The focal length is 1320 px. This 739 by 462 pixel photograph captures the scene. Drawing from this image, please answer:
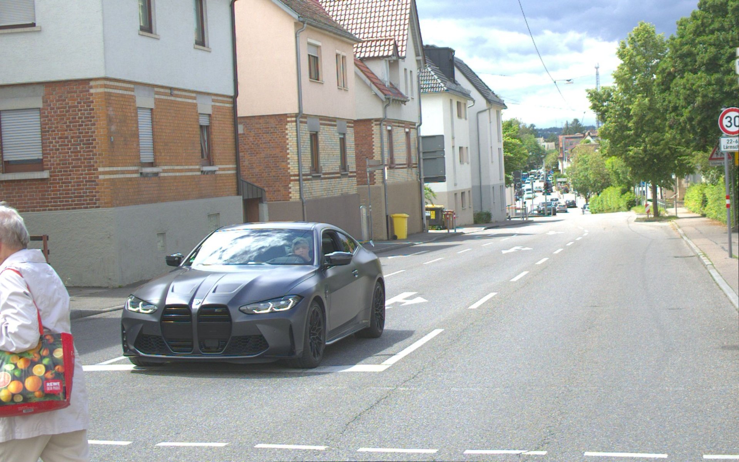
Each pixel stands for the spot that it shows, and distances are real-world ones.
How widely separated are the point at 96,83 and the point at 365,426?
756 inches

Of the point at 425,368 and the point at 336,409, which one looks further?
the point at 425,368

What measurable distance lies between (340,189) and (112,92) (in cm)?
1915

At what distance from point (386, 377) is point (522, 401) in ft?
6.29

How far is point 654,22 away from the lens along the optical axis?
75.5 meters

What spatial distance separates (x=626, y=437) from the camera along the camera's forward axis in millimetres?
8787

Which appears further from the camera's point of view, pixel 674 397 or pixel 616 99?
pixel 616 99

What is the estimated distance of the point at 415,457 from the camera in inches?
324

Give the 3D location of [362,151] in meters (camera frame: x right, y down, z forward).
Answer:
(-0.18, -2.81, 49.62)

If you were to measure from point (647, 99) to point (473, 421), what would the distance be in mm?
66941

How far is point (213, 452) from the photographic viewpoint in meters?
8.56

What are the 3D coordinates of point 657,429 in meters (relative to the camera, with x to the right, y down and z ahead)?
(2.00, 1.39, 9.07)

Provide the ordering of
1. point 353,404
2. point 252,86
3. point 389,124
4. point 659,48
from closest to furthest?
point 353,404, point 252,86, point 389,124, point 659,48

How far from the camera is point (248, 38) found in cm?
4219

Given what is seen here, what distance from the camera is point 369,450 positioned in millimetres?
8604

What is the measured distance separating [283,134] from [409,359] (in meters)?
29.1

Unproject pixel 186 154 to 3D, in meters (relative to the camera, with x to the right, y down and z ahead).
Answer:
(-4.26, -1.68, 30.99)

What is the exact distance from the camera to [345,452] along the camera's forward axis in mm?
8461

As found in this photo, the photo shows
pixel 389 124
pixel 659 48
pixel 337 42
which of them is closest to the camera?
pixel 337 42

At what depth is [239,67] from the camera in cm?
3517

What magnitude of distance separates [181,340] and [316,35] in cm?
3172

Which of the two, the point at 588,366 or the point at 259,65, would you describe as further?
the point at 259,65

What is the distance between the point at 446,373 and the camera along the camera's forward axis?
12364 millimetres
